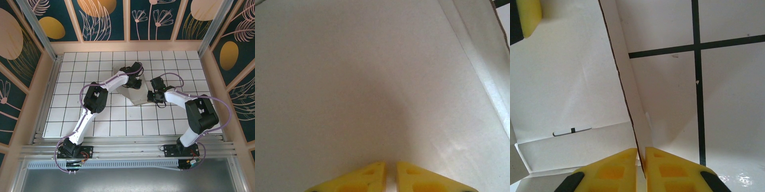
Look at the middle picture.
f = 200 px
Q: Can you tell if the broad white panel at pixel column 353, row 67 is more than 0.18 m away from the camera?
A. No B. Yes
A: A. No
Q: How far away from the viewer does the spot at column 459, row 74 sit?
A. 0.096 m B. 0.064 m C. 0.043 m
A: A. 0.096 m
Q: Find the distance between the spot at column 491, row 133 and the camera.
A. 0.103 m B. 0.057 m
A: A. 0.103 m
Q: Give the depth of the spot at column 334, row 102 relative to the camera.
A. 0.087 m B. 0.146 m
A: A. 0.087 m
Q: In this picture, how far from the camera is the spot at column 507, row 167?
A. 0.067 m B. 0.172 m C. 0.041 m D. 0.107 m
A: D. 0.107 m
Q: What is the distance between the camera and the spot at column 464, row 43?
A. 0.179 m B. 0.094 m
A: B. 0.094 m
